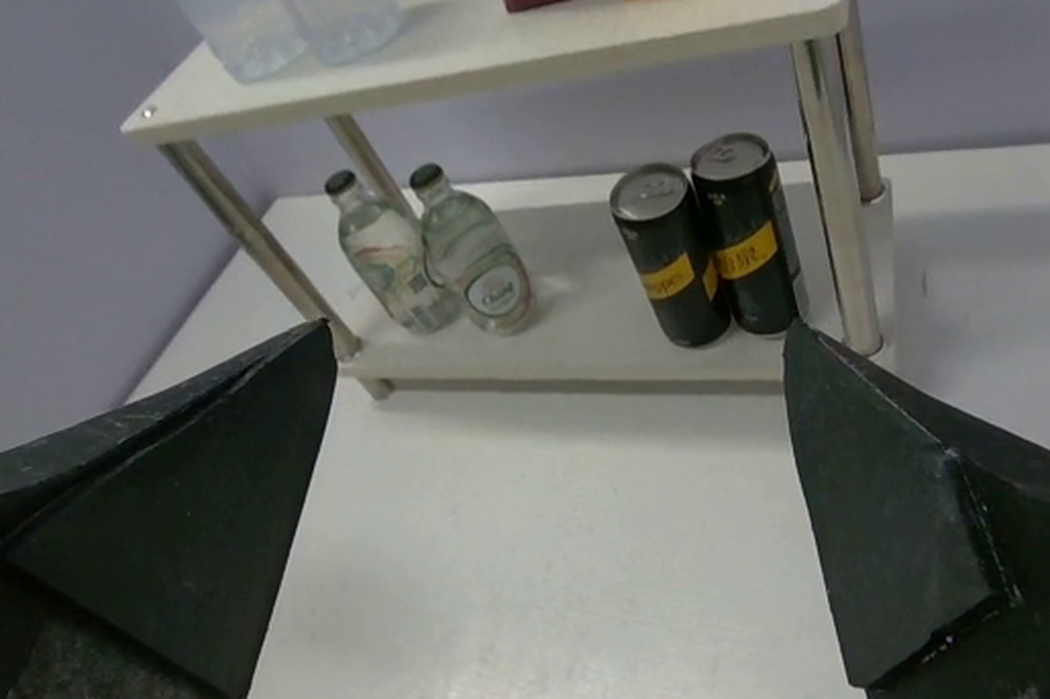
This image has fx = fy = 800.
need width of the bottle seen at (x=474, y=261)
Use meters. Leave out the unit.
0.067
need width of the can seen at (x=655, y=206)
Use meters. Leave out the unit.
0.050
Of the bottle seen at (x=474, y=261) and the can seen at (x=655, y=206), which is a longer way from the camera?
bottle
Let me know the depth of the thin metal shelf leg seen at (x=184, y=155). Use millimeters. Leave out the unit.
588
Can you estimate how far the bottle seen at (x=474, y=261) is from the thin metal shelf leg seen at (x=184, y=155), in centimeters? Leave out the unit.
22.7
